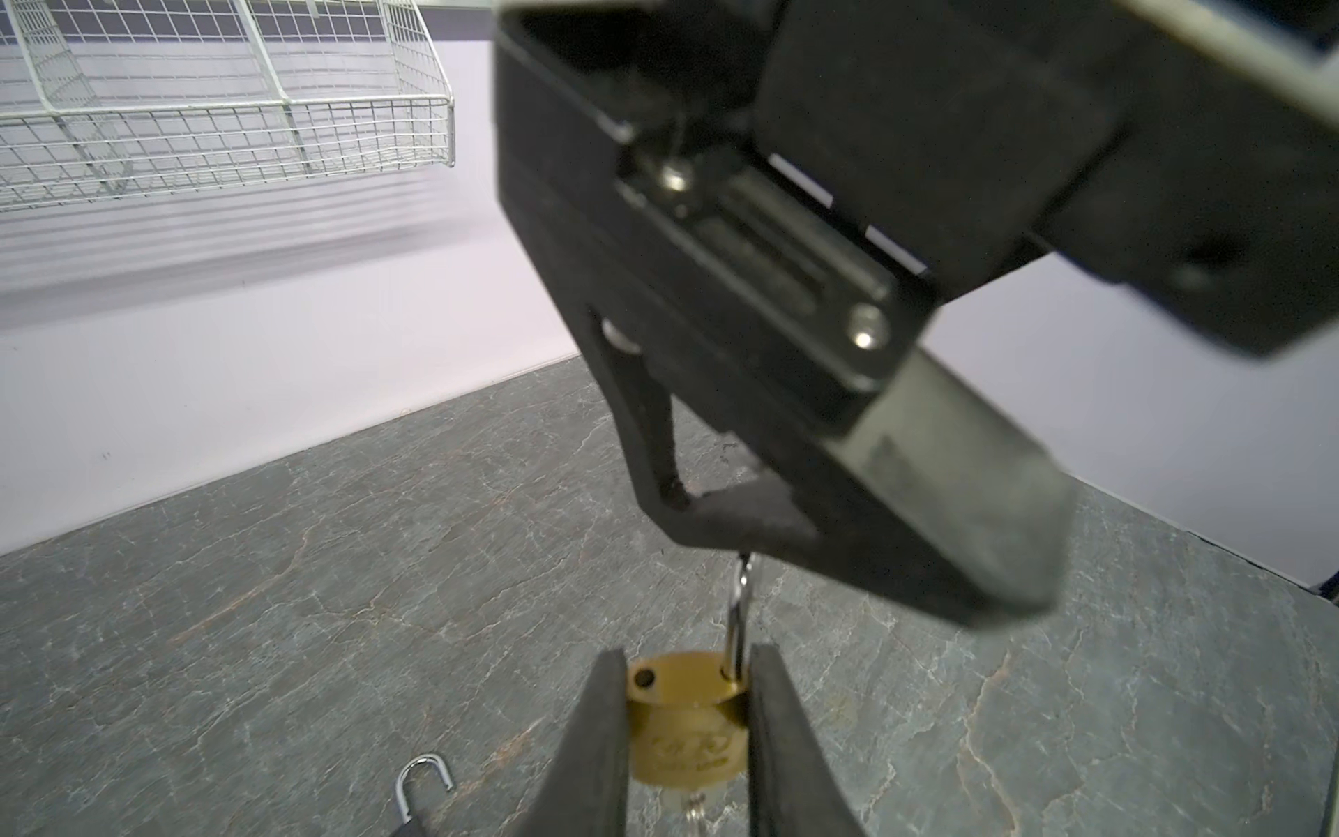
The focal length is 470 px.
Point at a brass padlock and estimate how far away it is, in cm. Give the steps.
Pixel: (685, 687)
Edges: (628, 670), (745, 673)
Span in pixels = sqrt((745 - 628)**2 + (673 - 670)**2) = 117 px
True span ~ 2.1 cm
Depth = focal length * true span / span in pixels = 470 * 2.1 / 117 = 8.4 cm
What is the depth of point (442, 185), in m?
0.535
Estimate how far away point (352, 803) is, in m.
0.263
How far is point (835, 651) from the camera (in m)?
0.327
